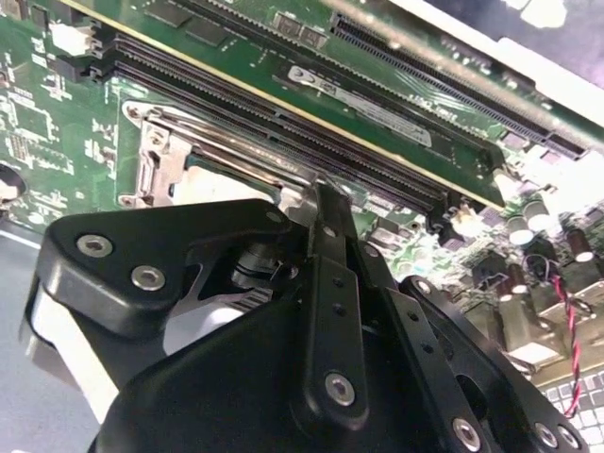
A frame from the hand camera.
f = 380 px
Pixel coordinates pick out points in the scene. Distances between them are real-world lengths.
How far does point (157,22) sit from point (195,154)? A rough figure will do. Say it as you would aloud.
six centimetres
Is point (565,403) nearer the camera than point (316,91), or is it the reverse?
point (316,91)
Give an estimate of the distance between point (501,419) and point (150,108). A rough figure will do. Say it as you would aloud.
fifteen centimetres
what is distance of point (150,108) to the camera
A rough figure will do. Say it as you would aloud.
fifteen centimetres
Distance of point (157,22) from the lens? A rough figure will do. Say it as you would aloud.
ten centimetres
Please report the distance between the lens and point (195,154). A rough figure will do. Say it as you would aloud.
fifteen centimetres
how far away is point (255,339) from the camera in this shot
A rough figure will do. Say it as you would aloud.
eight centimetres
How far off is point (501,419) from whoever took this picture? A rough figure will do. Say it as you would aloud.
nine centimetres
